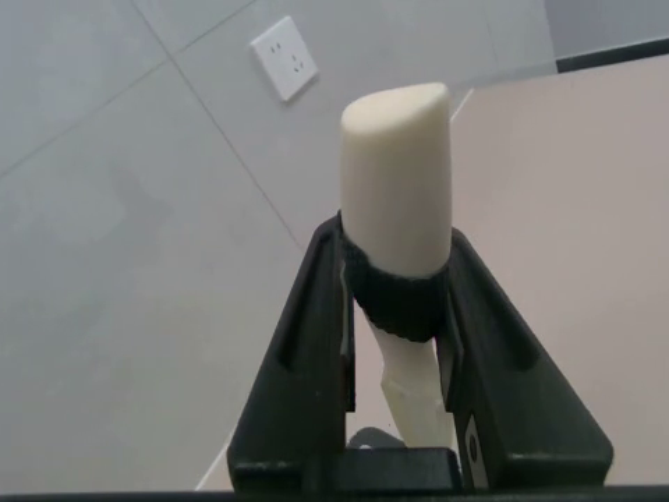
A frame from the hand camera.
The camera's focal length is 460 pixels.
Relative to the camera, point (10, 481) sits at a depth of 42.4 cm.
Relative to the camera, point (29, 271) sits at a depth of 42.6 cm.
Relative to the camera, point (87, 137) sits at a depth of 45.4 cm.
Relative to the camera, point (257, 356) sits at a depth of 63.2 cm.
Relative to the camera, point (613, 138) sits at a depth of 71.7 cm.
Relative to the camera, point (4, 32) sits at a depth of 40.0 cm.
